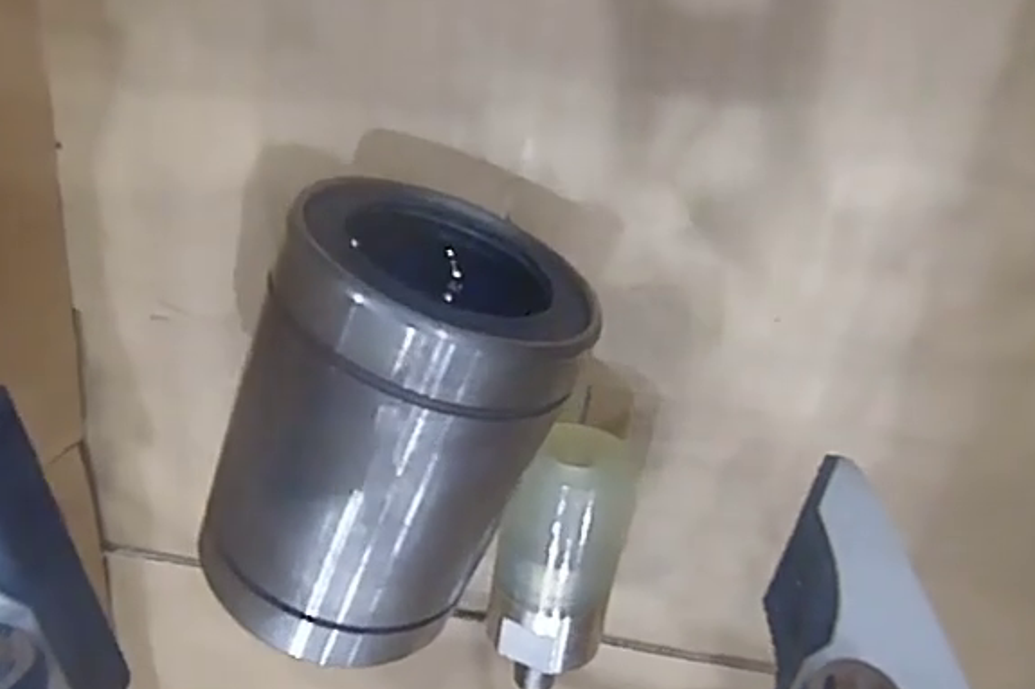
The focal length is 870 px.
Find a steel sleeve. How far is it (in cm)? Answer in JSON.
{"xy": [395, 420], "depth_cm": 12.2}
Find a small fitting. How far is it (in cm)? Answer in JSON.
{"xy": [569, 551], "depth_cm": 16.7}
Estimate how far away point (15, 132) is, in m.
0.155
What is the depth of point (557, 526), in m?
0.166
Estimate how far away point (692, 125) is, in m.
0.144
